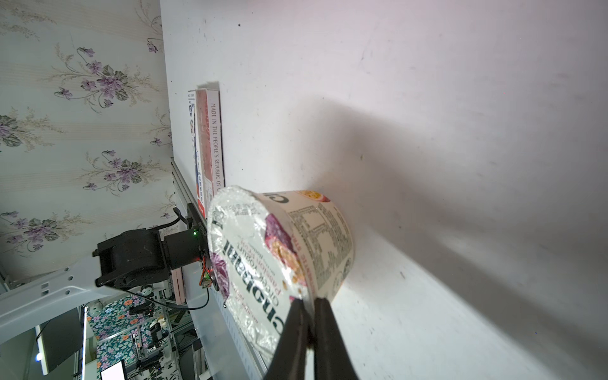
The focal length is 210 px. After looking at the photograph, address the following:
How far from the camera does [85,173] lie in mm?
534

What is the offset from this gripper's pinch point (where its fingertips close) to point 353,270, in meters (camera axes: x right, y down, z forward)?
(0.031, -0.001, 0.044)

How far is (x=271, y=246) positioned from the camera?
0.092 metres

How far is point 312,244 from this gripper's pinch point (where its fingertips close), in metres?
0.027

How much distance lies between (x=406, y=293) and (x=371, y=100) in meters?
0.095

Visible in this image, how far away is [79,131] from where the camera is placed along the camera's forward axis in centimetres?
49.5

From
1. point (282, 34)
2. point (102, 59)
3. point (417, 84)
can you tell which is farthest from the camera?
point (102, 59)

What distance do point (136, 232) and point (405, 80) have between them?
45.8cm

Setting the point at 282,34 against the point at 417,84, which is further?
the point at 282,34

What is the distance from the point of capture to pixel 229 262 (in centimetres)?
12.1

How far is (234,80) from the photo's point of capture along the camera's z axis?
0.740ft

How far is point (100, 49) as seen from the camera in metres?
0.461

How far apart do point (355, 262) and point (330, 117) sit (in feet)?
0.283

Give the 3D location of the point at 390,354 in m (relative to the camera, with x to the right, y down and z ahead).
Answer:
(0.051, 0.092, 0.127)

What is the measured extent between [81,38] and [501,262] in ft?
2.354

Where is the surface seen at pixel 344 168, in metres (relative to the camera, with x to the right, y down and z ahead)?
(0.024, -0.012, 0.128)

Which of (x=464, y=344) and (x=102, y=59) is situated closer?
(x=464, y=344)

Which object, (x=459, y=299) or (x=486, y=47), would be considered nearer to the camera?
(x=486, y=47)

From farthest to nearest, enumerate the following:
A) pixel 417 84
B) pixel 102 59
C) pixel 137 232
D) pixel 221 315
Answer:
pixel 102 59
pixel 221 315
pixel 137 232
pixel 417 84

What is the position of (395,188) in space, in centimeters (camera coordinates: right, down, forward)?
(4.5, 0.0, 10.6)

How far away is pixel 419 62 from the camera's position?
3.44 inches

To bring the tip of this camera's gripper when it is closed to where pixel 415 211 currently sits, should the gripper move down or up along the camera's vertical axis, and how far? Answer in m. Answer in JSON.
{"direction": "up", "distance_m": 0.041}

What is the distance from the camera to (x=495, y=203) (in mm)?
77

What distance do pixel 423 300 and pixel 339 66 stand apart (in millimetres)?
123

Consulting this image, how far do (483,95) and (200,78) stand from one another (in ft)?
1.127

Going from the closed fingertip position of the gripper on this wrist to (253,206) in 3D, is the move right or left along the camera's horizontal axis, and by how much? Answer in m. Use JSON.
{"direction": "left", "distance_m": 0.024}

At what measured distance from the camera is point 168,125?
1.965ft
